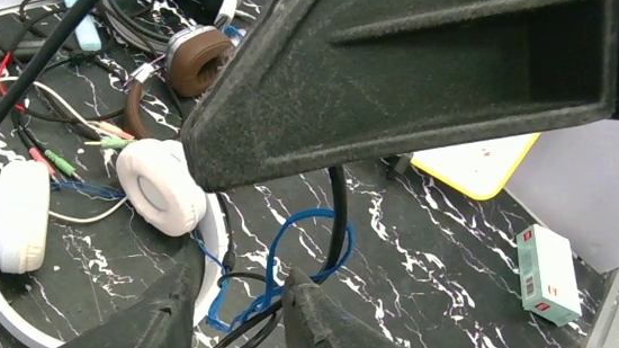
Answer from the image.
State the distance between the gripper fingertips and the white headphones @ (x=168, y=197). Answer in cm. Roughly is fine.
~27 cm.
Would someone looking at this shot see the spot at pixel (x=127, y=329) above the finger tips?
No.
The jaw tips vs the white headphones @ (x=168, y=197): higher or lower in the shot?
Lower.
